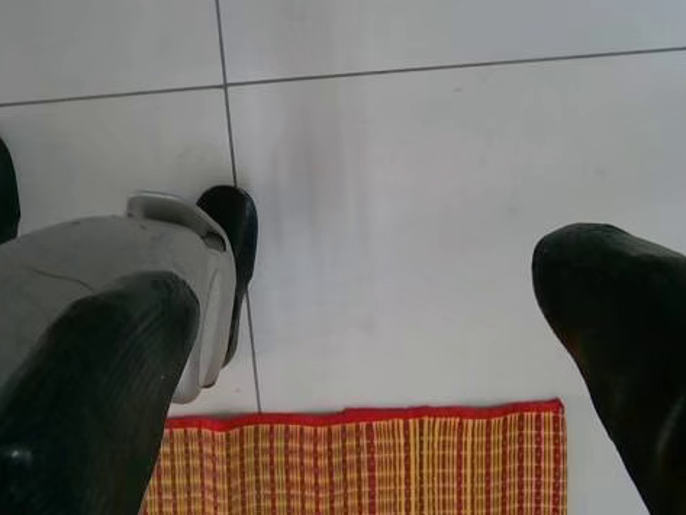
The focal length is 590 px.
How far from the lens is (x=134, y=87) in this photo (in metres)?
0.568

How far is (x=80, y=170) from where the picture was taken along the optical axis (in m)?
0.584

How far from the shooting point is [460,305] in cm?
65.3

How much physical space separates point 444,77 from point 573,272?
0.534 meters

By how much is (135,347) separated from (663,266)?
0.071 meters

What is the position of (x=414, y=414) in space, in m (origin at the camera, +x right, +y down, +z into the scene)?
(0.077, 0.173, 0.671)

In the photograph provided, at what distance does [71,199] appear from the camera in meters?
0.590

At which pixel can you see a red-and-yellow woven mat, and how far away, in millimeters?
(356, 496), 674 millimeters

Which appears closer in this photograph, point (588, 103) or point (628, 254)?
point (628, 254)

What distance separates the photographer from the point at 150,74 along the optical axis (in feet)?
1.859

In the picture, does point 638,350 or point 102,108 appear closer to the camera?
point 638,350

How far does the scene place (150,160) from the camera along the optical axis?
589 millimetres

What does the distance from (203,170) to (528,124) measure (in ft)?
1.117

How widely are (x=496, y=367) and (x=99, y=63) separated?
0.531m

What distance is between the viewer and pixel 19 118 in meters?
0.565

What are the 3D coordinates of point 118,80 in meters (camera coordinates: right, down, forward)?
(-0.226, -0.178, 0.564)

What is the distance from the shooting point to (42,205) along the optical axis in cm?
58.9
